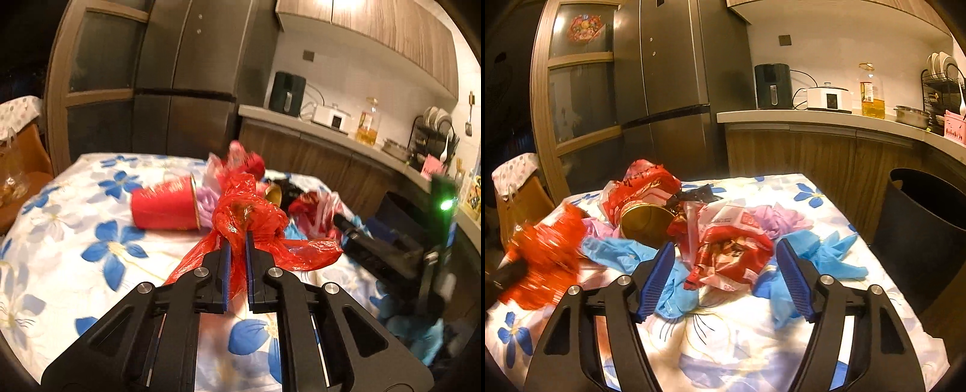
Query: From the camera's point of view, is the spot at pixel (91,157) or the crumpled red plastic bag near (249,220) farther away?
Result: The spot at pixel (91,157)
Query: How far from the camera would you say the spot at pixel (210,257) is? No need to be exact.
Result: Around 9 cm
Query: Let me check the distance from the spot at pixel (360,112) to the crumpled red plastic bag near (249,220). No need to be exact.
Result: Around 150 cm
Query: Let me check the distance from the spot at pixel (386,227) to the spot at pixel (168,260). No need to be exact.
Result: Around 28 cm
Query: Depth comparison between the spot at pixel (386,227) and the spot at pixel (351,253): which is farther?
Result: The spot at pixel (386,227)
